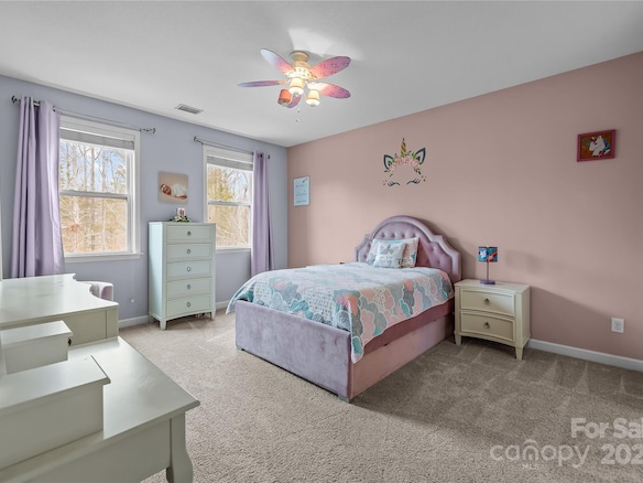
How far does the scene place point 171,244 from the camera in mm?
3901

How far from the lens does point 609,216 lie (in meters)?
2.73

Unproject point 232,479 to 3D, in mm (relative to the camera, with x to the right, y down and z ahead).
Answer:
(-405, 1089, 1567)

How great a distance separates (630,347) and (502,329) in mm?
939

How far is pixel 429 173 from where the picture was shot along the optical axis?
12.7 feet

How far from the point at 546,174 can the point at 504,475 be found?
257cm

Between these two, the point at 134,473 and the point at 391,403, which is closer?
the point at 134,473

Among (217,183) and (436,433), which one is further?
(217,183)

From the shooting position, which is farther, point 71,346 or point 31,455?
point 71,346

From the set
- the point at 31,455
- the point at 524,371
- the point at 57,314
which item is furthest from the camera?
the point at 524,371

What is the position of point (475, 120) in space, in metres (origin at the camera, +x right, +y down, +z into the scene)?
(1.61, -1.26, 3.49)

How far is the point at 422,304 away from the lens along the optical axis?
9.59ft

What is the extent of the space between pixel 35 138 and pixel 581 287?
17.0ft

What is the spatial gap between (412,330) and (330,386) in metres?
0.88

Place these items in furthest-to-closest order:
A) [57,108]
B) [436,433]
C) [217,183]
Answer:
1. [217,183]
2. [57,108]
3. [436,433]

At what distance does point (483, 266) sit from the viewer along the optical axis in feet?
11.3

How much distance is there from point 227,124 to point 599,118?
13.0ft

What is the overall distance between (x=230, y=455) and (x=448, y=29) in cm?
296

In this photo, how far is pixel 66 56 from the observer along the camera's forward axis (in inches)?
110

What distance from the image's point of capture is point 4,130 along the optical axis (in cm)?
319

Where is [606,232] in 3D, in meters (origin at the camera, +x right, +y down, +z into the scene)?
(2.38, -0.08, 2.74)

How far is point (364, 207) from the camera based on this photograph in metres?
4.53

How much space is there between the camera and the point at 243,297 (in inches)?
123
